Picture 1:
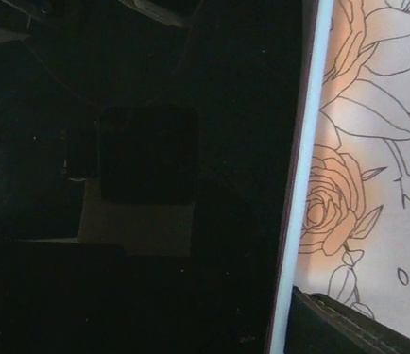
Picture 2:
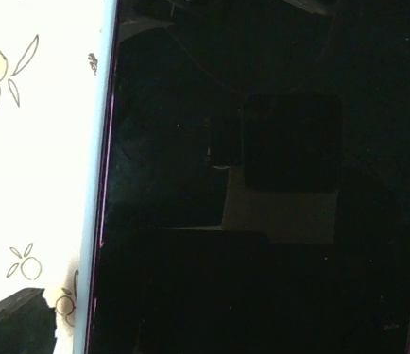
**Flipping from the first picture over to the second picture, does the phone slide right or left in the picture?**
right

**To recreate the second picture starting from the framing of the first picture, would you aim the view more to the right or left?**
left

